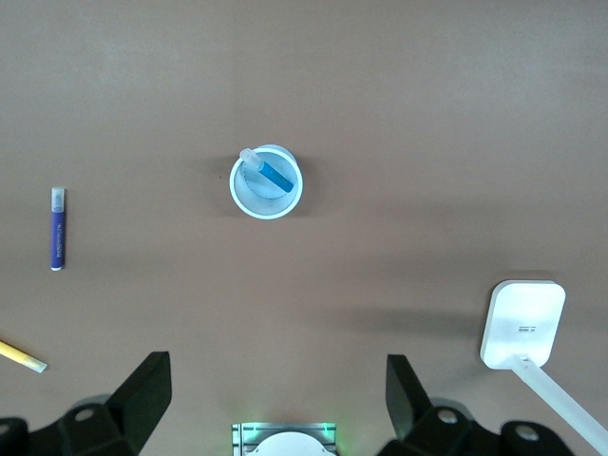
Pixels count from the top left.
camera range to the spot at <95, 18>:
482mm.
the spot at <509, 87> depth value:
524mm.
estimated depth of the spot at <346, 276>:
602mm.
